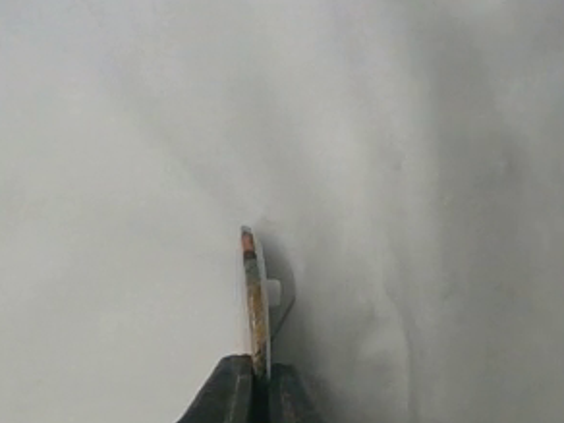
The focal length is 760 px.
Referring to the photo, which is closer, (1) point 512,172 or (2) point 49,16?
(1) point 512,172

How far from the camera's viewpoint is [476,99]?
14.6 centimetres

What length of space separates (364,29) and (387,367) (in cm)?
6.9

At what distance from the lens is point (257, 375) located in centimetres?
13.3

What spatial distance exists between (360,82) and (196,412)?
0.262 feet

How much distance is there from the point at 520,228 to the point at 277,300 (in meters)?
0.049

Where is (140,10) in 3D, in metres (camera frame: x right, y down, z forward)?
(-0.036, -0.050, 0.197)

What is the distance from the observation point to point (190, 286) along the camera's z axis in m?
0.180

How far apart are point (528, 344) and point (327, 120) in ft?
0.203

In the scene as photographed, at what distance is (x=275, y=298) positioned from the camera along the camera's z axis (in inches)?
6.04

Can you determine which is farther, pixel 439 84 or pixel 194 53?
pixel 194 53

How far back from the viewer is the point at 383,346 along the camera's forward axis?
5.94 inches

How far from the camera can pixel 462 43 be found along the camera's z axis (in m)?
0.148

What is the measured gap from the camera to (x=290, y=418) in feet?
0.353

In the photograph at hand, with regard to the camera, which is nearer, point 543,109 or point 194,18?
point 543,109

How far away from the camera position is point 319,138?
0.536ft

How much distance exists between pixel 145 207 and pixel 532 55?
0.097 meters

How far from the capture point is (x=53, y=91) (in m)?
0.213

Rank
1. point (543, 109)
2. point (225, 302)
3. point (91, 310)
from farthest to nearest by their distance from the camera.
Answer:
point (91, 310)
point (225, 302)
point (543, 109)

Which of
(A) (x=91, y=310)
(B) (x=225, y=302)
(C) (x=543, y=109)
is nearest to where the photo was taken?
(C) (x=543, y=109)

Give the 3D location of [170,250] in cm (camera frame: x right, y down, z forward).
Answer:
(-2.7, 1.0, 18.4)

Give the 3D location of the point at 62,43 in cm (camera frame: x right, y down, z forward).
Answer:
(-6.0, -4.6, 21.2)

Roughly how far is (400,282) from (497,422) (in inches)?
1.27
